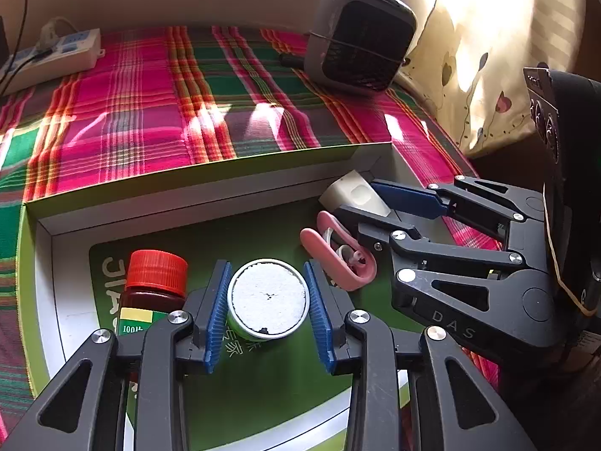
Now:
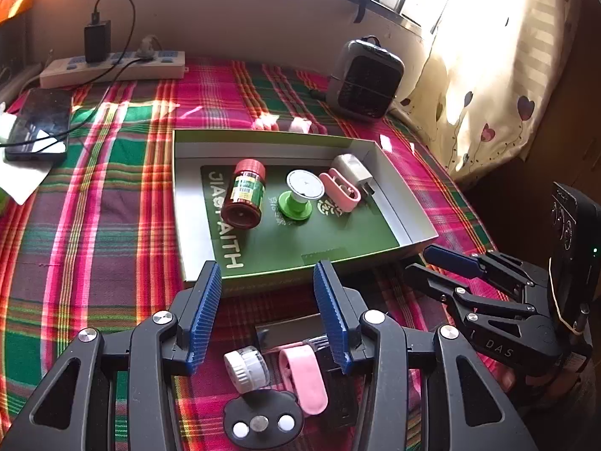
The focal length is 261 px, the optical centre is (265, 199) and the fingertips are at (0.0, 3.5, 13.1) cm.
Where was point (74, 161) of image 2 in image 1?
out of view
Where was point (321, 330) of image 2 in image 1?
out of view
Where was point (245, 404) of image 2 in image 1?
out of view
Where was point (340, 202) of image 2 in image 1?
[340, 280]
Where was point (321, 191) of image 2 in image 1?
[301, 310]
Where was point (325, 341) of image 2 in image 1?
out of view
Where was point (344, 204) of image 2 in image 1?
[347, 283]
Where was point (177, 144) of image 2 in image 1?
[40, 221]
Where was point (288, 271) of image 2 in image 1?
out of view
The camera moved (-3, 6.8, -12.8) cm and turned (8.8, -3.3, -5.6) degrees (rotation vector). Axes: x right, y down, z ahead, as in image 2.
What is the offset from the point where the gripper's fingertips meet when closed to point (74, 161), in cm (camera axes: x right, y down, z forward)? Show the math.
Same point in image 1: out of view, so can't triangulate
Depth by eye ≈ 21.1 cm
Right of the camera ≈ -19.3 cm
Down from the camera ≈ -3.9 cm
Offset = (right, down, depth) − fingertips = (-19.3, -3.9, 21.1) − (0.0, 3.5, 13.1) = (-19.3, -7.4, 8.0) cm
Between the fingers? no
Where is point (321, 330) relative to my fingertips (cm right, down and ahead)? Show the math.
Same point in image 1: out of view, so can't triangulate
Depth by eye ≈ 16.2 cm
Right of the camera ≈ 3.9 cm
Down from the camera ≈ 9.0 cm
Offset = (right, down, depth) − fingertips = (3.9, 9.0, 16.2) − (0.0, 3.5, 13.1) = (3.9, 5.5, 3.1) cm
Between the fingers? no
